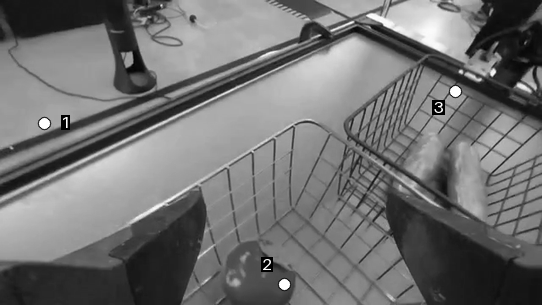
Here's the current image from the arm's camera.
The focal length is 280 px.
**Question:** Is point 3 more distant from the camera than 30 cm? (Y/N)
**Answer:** Y

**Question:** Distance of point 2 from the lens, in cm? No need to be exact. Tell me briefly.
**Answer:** It's 24 cm away.

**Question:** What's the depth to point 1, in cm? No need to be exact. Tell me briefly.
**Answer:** It's roughly 153 cm from the lens.

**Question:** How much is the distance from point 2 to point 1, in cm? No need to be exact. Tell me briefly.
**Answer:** I'd say 186 cm.

